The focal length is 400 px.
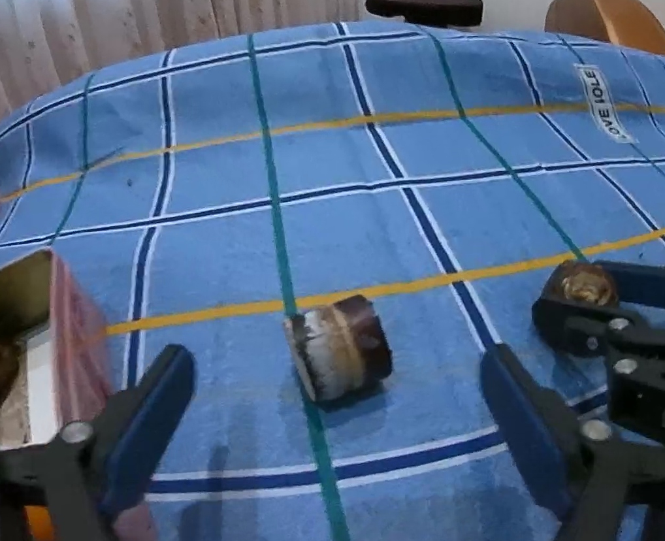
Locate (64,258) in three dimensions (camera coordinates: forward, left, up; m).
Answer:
(0.209, 0.166, 0.005)

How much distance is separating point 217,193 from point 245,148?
0.161 ft

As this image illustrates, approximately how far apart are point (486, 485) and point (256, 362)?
10.2 cm

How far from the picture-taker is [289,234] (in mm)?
212

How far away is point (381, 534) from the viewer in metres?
0.111

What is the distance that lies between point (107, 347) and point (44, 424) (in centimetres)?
5.1

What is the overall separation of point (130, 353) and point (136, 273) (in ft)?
0.164

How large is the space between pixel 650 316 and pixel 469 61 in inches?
9.54

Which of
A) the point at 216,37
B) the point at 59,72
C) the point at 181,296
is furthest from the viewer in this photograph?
the point at 216,37

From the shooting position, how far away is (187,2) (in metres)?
0.993

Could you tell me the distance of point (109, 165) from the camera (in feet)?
0.894

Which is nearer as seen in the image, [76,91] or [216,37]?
[76,91]

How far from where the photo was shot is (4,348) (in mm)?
148

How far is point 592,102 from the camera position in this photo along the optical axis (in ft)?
0.950

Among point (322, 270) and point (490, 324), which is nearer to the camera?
point (490, 324)

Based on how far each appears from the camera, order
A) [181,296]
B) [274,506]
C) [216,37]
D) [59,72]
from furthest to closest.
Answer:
[216,37], [59,72], [181,296], [274,506]

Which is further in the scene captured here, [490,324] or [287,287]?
[287,287]

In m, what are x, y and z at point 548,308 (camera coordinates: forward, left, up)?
(0.150, -0.090, -0.017)

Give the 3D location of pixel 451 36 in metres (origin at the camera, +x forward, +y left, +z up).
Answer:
(0.291, -0.103, 0.200)

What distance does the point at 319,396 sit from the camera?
0.134m

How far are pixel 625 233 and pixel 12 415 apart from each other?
1.145 feet

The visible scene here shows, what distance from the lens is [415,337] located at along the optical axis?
16.4 cm

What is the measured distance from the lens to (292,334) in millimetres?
135
